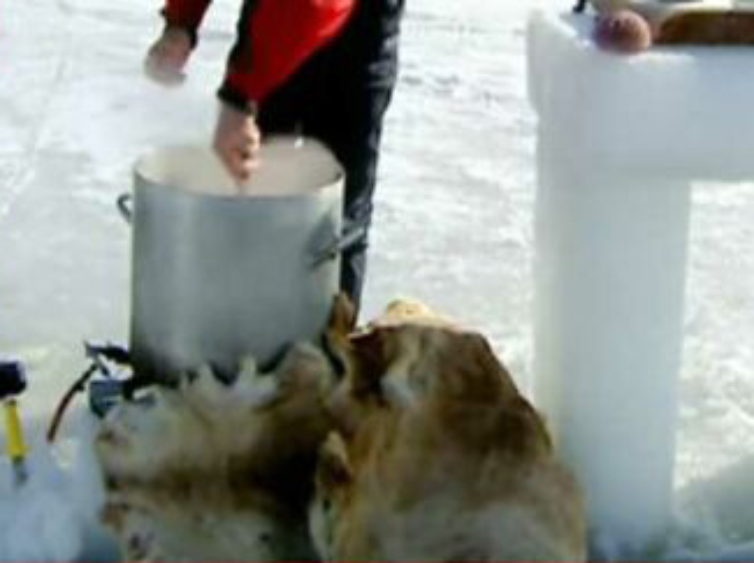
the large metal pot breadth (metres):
0.5
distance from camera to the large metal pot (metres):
4.7
